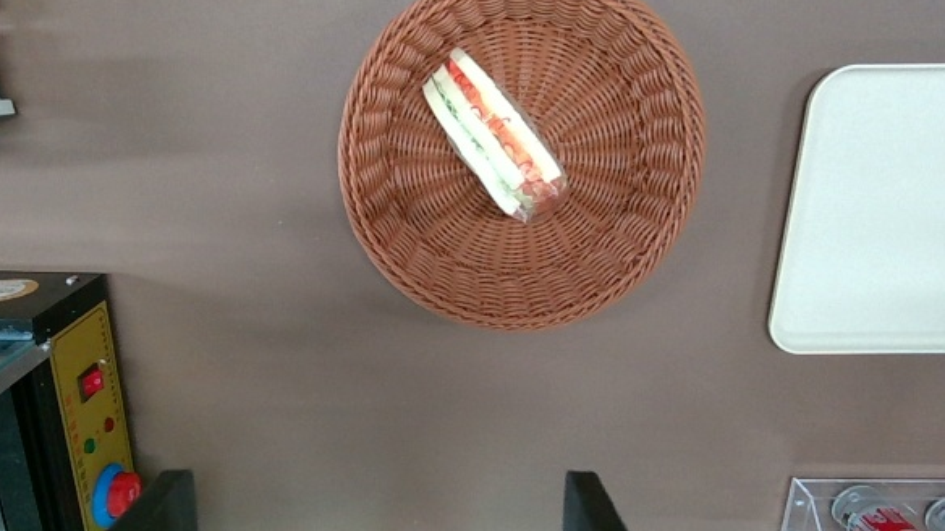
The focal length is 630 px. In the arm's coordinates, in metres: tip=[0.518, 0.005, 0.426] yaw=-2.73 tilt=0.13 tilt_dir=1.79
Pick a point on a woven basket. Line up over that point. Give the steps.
Woven basket: pixel (601, 76)
Going straight down, the gripper lands at: (426, 202)
Gap right in the image ~ 0.147 m
Gap up in the image ~ 0.106 m
Image right, in the arm's axes = (cos(yaw), sin(yaw)) = (cos(-2.73), sin(-2.73)) = (-0.916, -0.400)
Image up, in the arm's axes = (-sin(yaw), cos(yaw)) = (0.400, -0.916)
Move = gap right * image right + gap up * image up = 0.147 * (-0.916, -0.400) + 0.106 * (0.400, -0.916) = (-0.092, -0.156) m
Goal = tip + move = (0.518, 0.005) + (-0.092, -0.156) = (0.426, -0.151) m
Length of the move = sqrt((-0.092)**2 + (-0.156)**2) = 0.181 m
Lined up before moving (within 0.02 m)? 0.181 >= 0.02, so no
